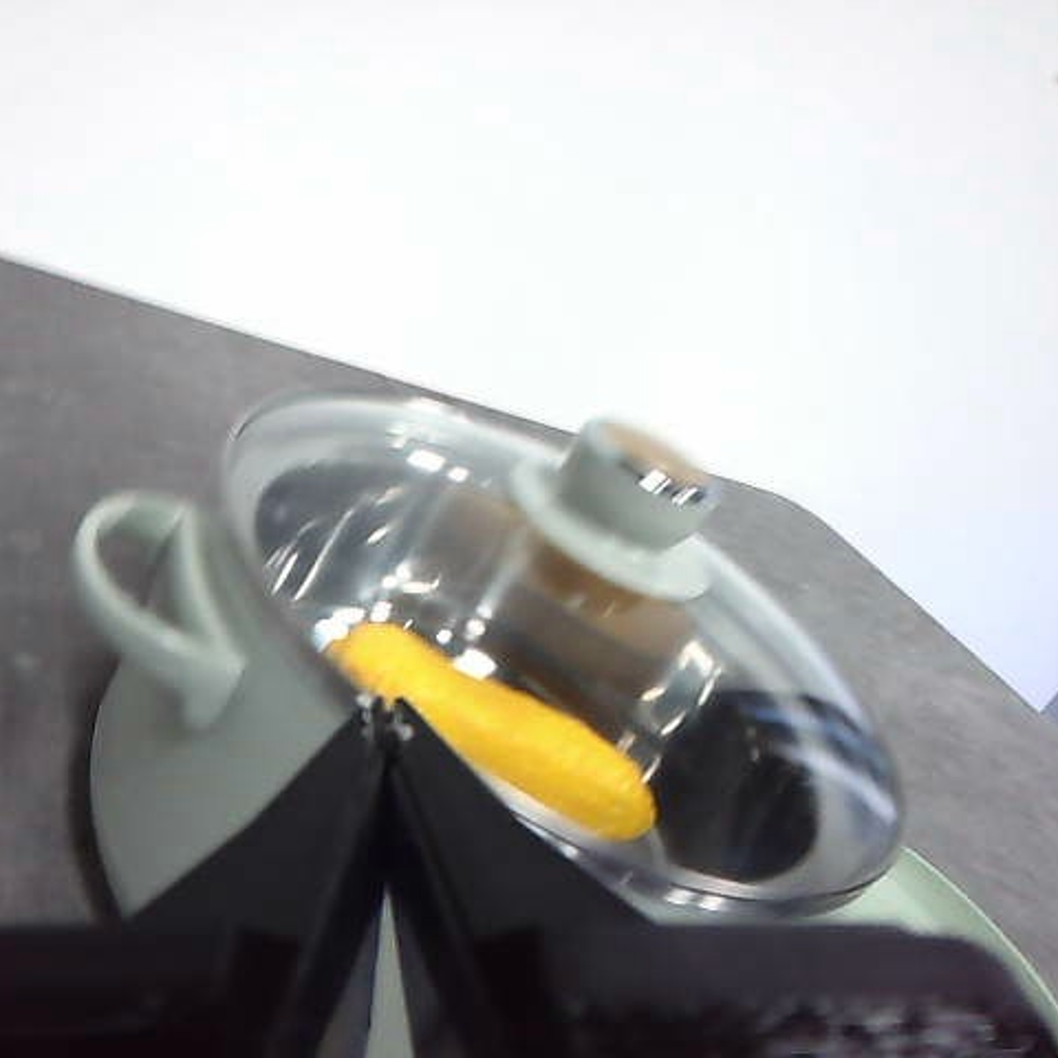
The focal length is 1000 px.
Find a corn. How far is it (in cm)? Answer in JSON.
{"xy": [536, 748], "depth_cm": 34.5}
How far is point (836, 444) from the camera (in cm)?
112.6
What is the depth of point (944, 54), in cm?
88.5
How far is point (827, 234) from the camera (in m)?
0.96
